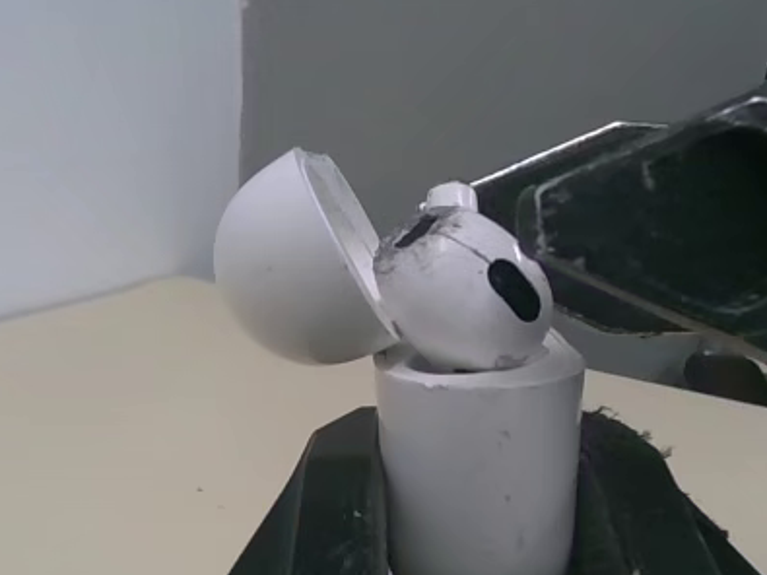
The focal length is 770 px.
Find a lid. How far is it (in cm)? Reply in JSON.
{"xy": [282, 259], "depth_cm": 6.8}
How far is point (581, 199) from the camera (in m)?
0.061
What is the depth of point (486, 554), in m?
0.072
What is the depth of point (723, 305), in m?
0.063
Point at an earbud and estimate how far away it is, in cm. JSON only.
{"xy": [461, 290], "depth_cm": 6.7}
